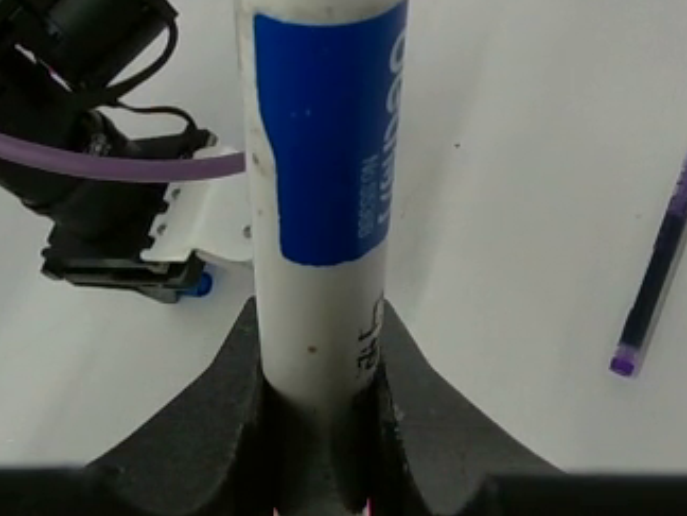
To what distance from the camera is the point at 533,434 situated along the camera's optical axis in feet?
1.219

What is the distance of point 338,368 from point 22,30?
0.308m

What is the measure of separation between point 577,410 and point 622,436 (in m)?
0.022

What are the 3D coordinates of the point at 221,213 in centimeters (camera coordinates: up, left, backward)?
(2.1, 5.8, -39.0)

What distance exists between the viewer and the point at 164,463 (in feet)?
0.263

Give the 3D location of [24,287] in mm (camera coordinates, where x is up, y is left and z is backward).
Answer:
(-22, 238, -615)

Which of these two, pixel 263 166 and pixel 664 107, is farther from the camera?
pixel 664 107

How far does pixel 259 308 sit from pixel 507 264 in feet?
1.087

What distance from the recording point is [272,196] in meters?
0.077

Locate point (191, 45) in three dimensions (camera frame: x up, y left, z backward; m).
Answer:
(0.167, 0.120, -0.642)

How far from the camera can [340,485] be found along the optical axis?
0.112 metres

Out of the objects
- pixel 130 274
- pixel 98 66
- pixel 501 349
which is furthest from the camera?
pixel 130 274

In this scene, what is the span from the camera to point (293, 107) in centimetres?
6.8

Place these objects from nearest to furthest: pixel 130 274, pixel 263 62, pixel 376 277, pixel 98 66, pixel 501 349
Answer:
1. pixel 263 62
2. pixel 376 277
3. pixel 98 66
4. pixel 501 349
5. pixel 130 274

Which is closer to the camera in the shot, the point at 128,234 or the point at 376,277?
the point at 376,277

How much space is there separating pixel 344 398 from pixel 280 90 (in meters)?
0.046

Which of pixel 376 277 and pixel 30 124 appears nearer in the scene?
pixel 376 277

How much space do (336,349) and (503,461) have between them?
2.2 cm

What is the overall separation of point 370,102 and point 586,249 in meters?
0.345

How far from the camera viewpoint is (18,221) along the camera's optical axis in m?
0.660

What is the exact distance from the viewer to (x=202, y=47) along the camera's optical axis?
2.076 feet

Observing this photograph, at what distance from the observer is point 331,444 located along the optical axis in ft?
0.349

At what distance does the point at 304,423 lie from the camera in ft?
0.342
